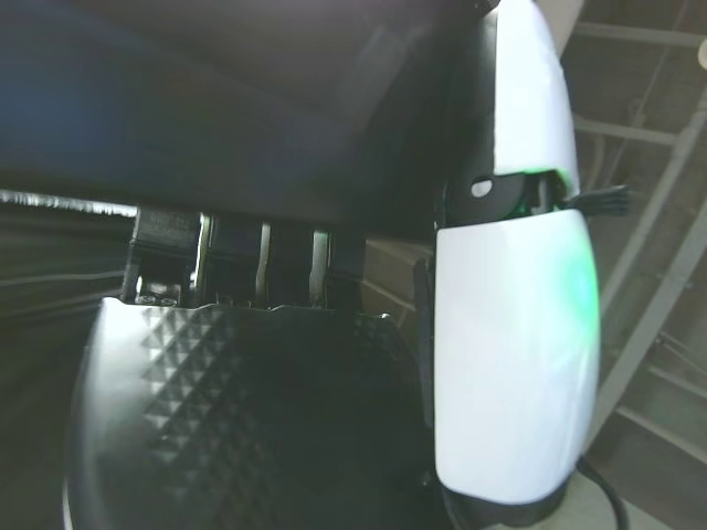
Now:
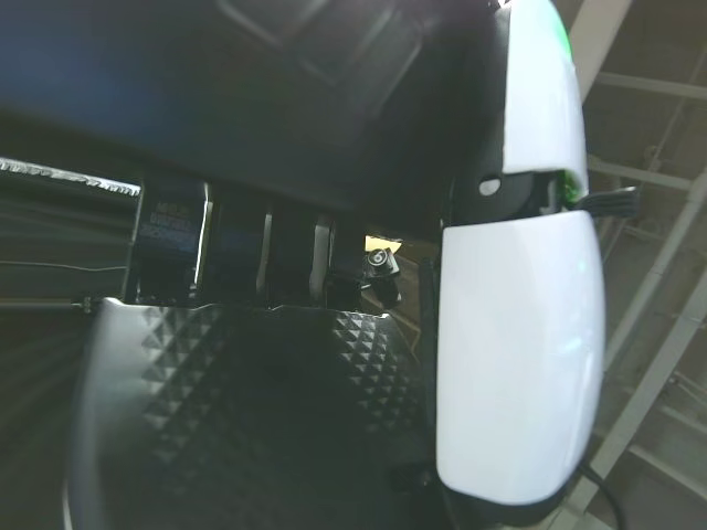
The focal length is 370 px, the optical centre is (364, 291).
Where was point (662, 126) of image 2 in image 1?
[645, 77]
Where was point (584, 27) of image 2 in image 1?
out of view
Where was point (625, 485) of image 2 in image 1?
[614, 444]
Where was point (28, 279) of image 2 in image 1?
out of view
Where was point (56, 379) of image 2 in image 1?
out of view
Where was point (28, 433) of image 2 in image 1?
out of view
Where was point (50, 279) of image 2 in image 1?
out of view
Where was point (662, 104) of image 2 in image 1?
[644, 53]
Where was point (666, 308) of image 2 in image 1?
[652, 269]
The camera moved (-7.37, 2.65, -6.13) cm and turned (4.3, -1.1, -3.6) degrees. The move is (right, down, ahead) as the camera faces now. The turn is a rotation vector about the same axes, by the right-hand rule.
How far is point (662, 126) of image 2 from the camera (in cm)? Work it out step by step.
Same point in image 1: (645, 77)
Lens distortion: too large to triangulate
Depth by eye: about 177.1 cm
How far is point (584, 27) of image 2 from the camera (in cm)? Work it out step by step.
Same point in image 1: out of view, so can't triangulate
Depth by eye: about 158.3 cm
